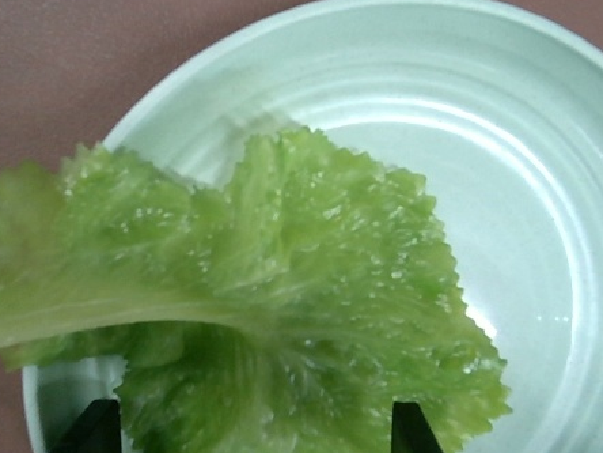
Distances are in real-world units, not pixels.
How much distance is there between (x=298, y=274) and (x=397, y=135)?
0.052 m

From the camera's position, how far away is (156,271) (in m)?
0.115

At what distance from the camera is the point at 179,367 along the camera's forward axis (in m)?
0.134

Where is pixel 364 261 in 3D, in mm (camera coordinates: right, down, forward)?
(16, 9, 137)

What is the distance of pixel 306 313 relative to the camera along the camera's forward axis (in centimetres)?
13.0

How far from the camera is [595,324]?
172 mm

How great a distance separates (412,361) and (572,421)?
0.247 ft

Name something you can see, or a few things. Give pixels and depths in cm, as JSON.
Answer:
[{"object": "lettuce", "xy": [298, 354], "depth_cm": 13.3}]

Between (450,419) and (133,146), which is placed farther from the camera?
(450,419)

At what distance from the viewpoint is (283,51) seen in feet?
0.425

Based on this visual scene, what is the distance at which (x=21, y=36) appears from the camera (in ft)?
0.449

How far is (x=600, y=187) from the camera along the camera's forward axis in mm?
162

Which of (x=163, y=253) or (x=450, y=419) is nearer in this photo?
(x=163, y=253)

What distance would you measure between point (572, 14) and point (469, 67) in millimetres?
46

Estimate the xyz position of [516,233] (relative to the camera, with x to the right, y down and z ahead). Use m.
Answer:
(0.066, 0.002, 0.162)

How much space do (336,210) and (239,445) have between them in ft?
0.213

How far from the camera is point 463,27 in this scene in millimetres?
136
